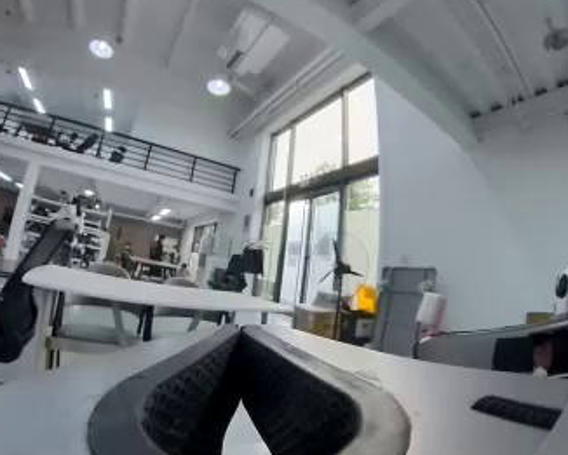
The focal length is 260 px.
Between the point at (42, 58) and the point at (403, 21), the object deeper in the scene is the point at (42, 58).
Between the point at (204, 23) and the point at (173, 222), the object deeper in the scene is the point at (173, 222).
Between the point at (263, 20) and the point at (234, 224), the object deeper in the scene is the point at (234, 224).
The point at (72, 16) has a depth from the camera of 10.5 ft.
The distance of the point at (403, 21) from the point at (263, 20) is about 10.6 ft.
